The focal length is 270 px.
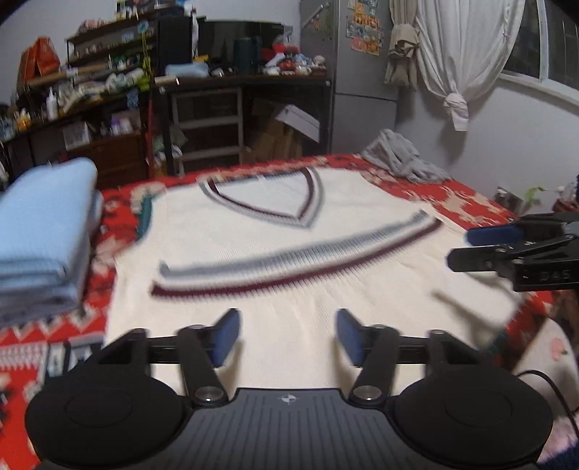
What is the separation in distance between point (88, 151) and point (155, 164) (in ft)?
1.467

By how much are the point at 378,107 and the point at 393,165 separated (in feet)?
4.201

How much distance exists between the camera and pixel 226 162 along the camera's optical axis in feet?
5.672

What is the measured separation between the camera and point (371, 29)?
1.143 metres

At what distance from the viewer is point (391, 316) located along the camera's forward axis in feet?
0.629

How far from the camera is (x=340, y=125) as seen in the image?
4.869 ft

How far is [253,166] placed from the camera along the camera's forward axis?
53.4 centimetres

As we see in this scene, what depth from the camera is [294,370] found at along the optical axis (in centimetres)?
15.5

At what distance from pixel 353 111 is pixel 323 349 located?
1.624 meters

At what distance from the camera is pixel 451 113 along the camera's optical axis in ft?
3.649

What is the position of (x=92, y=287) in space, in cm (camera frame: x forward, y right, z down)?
(22.5, -20.6, 3.7)

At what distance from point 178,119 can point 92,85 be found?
0.631 meters

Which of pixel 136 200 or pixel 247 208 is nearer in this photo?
pixel 247 208

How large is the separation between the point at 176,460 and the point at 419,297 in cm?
21.6

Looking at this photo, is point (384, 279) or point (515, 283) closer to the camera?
point (515, 283)

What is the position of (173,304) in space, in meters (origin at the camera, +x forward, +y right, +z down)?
(0.196, -0.092, 0.042)

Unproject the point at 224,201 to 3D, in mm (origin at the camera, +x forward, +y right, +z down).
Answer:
(372, -93, -72)

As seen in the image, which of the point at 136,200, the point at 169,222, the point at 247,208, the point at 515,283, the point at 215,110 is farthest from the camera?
the point at 215,110

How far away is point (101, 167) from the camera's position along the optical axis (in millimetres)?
1222

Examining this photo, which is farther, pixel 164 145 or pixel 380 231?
pixel 164 145

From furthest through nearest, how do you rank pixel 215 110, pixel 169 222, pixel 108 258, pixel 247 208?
pixel 215 110, pixel 247 208, pixel 169 222, pixel 108 258

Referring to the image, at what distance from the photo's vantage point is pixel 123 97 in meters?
1.087

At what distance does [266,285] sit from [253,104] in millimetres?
1674
